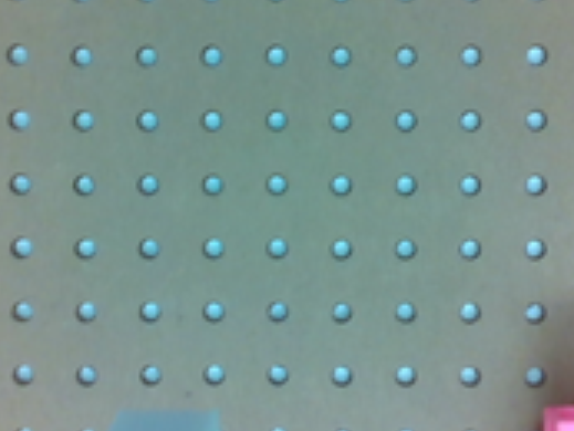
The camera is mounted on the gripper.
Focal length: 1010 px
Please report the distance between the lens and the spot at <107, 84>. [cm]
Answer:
38.9 centimetres
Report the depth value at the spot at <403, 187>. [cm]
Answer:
39.5 centimetres
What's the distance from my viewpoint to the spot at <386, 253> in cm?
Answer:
39.7 centimetres
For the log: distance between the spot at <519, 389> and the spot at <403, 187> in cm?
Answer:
9.1 centimetres
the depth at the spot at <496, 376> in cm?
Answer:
40.2 centimetres
